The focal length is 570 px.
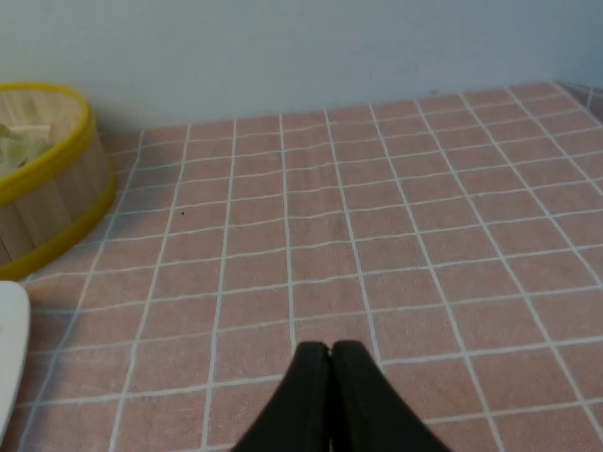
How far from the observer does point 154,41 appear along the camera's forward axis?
56.3cm

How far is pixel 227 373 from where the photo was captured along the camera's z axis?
31.8 cm

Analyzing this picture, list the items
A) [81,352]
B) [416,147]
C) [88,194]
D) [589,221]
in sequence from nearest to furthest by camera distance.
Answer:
[81,352]
[589,221]
[88,194]
[416,147]

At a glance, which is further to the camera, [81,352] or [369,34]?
[369,34]

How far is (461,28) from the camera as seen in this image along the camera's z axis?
0.569m

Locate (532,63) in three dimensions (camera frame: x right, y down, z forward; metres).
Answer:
(0.240, -0.169, 0.592)

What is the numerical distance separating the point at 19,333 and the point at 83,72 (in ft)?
1.084

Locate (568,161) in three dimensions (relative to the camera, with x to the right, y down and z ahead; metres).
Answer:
(0.218, -0.053, 0.466)

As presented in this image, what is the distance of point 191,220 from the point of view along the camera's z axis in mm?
459

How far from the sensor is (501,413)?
0.275 meters

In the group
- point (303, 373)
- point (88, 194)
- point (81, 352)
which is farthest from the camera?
point (88, 194)

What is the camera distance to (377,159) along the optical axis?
50.8cm

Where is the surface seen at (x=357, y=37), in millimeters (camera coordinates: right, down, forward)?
(55, -188, 570)

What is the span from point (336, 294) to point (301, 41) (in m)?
0.308

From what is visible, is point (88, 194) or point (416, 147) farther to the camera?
point (416, 147)

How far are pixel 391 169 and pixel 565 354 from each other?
23.2 centimetres

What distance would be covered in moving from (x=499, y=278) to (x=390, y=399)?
0.290 meters

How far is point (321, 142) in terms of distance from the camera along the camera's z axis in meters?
0.551

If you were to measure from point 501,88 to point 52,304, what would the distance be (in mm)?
478

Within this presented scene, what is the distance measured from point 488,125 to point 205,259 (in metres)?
0.300

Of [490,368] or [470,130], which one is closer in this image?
[490,368]

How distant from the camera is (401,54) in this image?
1.912 feet

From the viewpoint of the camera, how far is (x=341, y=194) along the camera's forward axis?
0.466 meters
